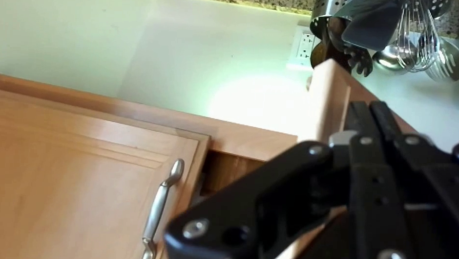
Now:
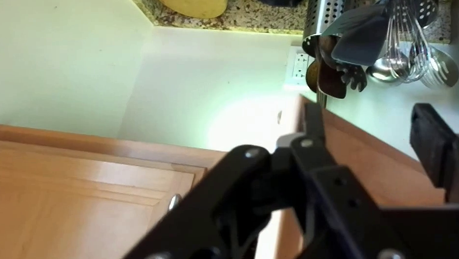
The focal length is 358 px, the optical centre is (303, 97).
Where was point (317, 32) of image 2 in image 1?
[327, 13]
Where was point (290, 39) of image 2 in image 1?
[297, 18]
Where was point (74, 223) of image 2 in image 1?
[73, 178]
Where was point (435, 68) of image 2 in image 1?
[443, 60]
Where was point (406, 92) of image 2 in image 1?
[410, 82]
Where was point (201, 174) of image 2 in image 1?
[205, 143]
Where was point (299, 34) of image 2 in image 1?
[306, 14]
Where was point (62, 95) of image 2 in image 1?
[64, 51]
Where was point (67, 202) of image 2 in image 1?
[66, 158]
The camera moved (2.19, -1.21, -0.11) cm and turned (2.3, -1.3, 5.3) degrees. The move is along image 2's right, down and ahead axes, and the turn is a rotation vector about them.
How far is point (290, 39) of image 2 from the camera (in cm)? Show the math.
In image 1: (297, 18)
Lens distortion: small
Without the rotation = (297, 18) rotated by (-2.3, 1.3, -5.3) degrees = (299, 33)
Disparity in x = 299 - 290 = 9 px, too small to triangulate
Depth by eye ≈ 90.5 cm
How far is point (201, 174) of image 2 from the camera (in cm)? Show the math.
In image 1: (205, 143)
Lens distortion: small
Without the rotation = (205, 143) rotated by (-2.3, 1.3, -5.3) degrees = (218, 166)
Disparity in x = 218 - 201 = 17 px
Pixels from centre = 218 - 303 = -85 px
Depth = (focal length × move right - pixels from centre × move ahead) / disparity = (358 × 2.19 - (-85) × (-0.11)) / 17 = (784.02 - 9.35) / 17 = 774.67 / 17 = 45.6 cm
